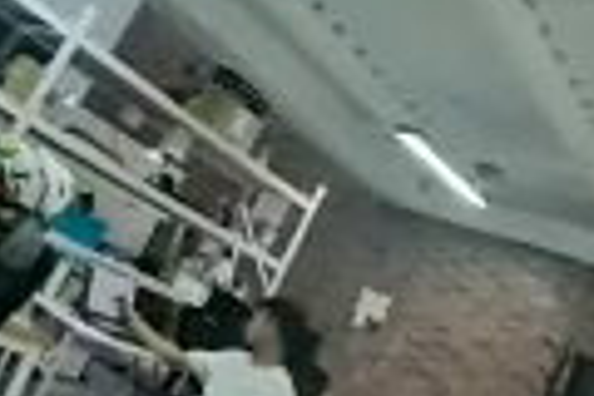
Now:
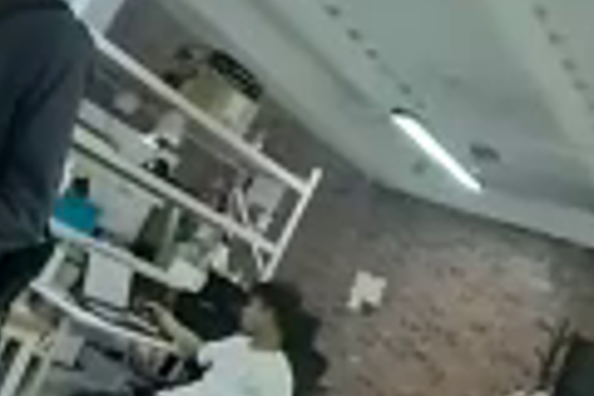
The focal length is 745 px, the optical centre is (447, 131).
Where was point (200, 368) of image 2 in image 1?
[202, 383]
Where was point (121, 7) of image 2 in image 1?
[128, 23]
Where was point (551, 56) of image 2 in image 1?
[555, 74]
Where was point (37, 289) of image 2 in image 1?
[40, 303]
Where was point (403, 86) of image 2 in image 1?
[408, 103]
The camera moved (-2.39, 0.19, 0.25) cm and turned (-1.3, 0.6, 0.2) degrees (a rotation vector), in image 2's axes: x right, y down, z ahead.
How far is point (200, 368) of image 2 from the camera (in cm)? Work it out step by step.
Same point in image 1: (202, 383)
Lens distortion: too large to triangulate
Depth by eye: about 298.9 cm
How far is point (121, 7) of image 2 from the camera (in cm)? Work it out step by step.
Same point in image 1: (128, 23)
Lens distortion: too large to triangulate
Depth by eye: about 428.0 cm
